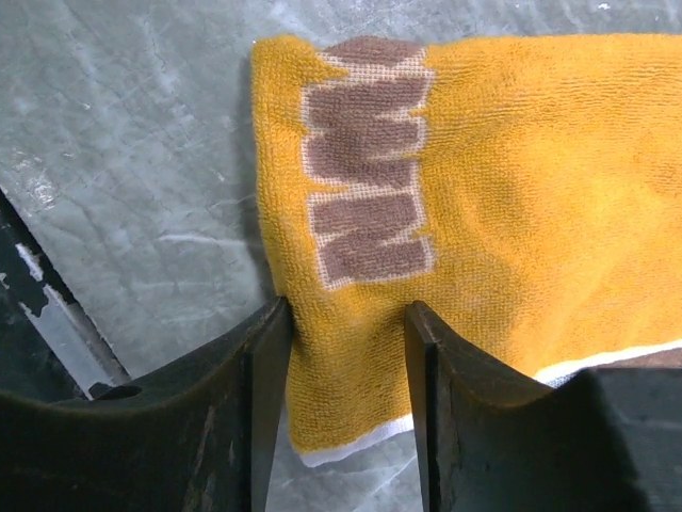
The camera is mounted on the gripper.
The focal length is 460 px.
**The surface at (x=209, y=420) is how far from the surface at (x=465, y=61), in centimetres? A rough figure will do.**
12 centimetres.

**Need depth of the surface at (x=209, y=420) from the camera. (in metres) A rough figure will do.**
0.08 metres.

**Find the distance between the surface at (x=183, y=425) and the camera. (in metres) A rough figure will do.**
0.07 metres.

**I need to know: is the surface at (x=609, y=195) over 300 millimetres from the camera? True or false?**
False.

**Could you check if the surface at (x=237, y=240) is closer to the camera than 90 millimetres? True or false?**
False.

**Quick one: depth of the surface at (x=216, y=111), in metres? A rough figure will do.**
0.14 metres.

